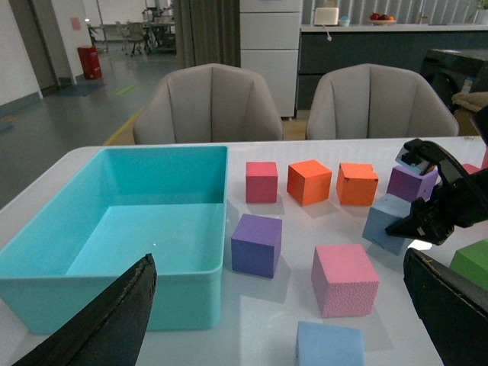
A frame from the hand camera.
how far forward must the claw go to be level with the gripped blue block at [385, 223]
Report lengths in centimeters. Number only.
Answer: 27.3
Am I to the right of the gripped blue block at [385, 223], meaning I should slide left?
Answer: no
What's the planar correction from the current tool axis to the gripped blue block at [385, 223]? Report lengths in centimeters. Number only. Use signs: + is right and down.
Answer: (19.4, 19.2)
